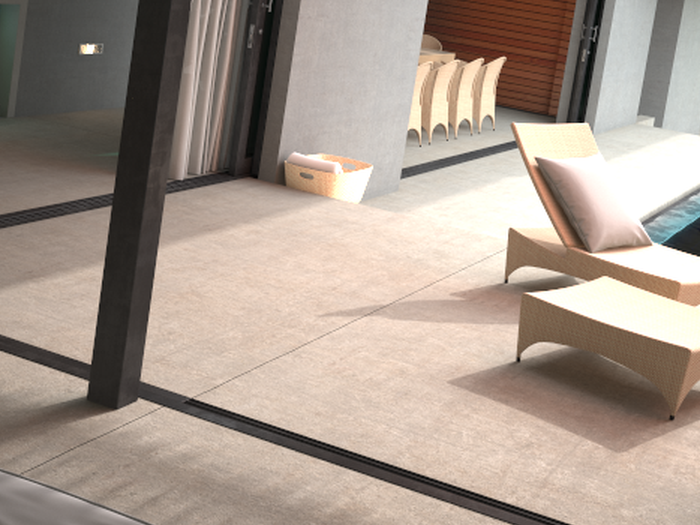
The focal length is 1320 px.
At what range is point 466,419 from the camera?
493 centimetres

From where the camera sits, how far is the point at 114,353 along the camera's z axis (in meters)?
4.41

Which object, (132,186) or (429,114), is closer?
(132,186)

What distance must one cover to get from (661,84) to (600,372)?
1478cm

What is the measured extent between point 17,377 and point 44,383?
0.10 meters

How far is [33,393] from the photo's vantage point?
4.47 m

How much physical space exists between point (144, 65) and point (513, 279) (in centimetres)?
335

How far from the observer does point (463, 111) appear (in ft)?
45.7

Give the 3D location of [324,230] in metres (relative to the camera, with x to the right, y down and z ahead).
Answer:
(-0.14, -0.19, 7.54)

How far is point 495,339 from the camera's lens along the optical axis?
19.6 ft

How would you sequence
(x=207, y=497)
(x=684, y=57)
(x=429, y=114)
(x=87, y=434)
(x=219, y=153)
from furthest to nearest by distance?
(x=684, y=57) > (x=429, y=114) > (x=219, y=153) > (x=87, y=434) > (x=207, y=497)

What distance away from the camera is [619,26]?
1613 cm

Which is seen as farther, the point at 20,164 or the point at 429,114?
the point at 429,114

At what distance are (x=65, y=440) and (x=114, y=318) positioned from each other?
443mm

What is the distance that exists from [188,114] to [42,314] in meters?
2.96

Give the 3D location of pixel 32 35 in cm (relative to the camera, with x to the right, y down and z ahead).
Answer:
(-229, -163, 939)

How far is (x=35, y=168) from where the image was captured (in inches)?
310

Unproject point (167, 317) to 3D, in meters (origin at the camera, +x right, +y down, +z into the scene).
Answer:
(-0.76, 0.22, 5.55)

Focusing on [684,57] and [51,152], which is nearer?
[51,152]

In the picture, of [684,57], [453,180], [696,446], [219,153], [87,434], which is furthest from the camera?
[684,57]

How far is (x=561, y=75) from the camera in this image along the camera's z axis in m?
20.6

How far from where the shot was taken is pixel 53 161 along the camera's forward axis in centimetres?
816

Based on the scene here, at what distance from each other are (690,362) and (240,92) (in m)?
4.08
